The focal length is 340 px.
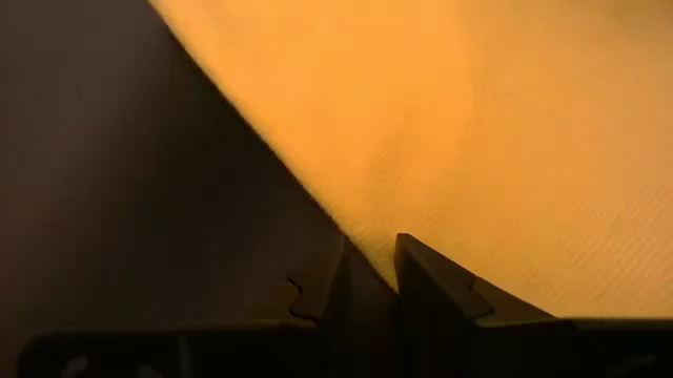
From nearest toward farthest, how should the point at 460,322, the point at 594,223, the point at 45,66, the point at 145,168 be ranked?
the point at 460,322 < the point at 594,223 < the point at 145,168 < the point at 45,66

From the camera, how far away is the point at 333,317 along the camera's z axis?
7.9 centimetres

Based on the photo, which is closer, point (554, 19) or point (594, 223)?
point (594, 223)

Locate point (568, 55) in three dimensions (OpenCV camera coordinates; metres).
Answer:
(0.092, -0.055, 0.135)

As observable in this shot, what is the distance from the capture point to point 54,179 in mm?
140

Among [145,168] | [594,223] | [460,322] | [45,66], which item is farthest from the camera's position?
[45,66]

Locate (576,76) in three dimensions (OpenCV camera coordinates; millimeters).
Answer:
(92, -45, 131)

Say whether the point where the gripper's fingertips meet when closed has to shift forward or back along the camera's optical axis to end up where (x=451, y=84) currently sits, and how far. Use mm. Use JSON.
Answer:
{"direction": "forward", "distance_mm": 23}

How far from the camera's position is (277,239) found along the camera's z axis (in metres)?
0.121

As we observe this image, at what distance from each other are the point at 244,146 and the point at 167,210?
0.126 feet

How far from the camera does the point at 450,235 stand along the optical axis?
0.111 metres

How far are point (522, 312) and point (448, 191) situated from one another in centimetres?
6.1

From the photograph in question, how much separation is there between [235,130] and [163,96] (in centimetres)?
4.3

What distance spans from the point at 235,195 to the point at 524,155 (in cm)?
10.7

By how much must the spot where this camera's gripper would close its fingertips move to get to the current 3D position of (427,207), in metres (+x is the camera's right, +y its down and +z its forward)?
(0.020, -0.014, 0.005)

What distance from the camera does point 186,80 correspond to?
0.519 feet

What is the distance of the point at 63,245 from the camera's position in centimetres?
12.7

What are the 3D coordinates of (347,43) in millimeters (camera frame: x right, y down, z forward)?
(3, -63, 144)

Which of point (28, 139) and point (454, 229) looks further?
point (28, 139)

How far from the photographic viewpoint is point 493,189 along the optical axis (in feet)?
0.380

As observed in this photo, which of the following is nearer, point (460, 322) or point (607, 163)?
point (460, 322)

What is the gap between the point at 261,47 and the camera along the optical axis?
0.148m

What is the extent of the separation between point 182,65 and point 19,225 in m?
0.094

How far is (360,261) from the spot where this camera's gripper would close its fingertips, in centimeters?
0.5

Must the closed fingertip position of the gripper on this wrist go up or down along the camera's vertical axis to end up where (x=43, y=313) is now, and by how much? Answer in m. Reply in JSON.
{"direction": "down", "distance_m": 0.023}

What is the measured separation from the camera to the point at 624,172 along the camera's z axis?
11.4cm

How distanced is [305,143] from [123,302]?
8.4 centimetres
